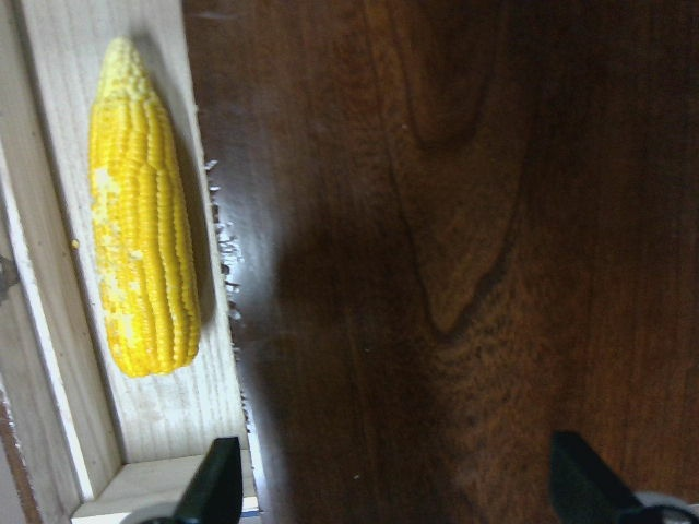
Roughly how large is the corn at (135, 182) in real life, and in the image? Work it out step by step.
Actual span ~ 18.0 cm
Endpoints: (119, 38), (157, 372)
Span in the image = sqrt((157 - 119)**2 + (372 - 38)**2) = 336 px
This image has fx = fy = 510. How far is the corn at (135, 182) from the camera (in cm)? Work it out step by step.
Depth = focal length * actual span / span in the image = 510 * 18.0 / 336 = 27.3 cm
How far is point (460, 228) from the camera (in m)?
0.228
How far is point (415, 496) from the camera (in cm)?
25.6
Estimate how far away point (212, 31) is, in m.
0.204
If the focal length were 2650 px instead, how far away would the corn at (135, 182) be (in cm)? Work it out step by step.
Depth = focal length * actual span / span in the image = 2650 * 18.0 / 336 = 142.0 cm
